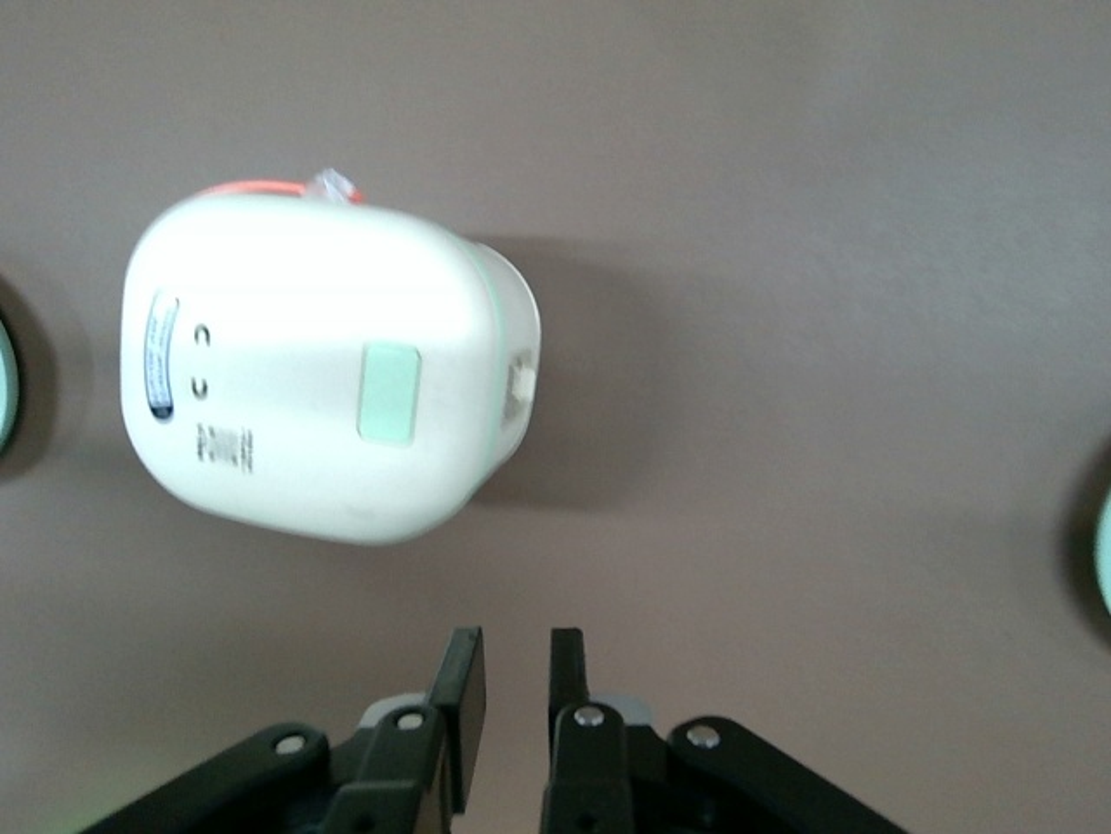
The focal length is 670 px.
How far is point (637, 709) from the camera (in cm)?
12.4
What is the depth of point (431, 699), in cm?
11.8
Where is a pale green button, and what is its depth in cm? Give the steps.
Location: (391, 365)
Edge pixels: (384, 442), (393, 342)
Size in pixels = √((393 − 384)² + (442 − 342)²) = 100 px
Physical size ≈ 4.5 cm
Depth = focal length × physical size ÷ size in pixels = 670 × 4.5 ÷ 100 = 30.1 cm
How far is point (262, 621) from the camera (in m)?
0.54
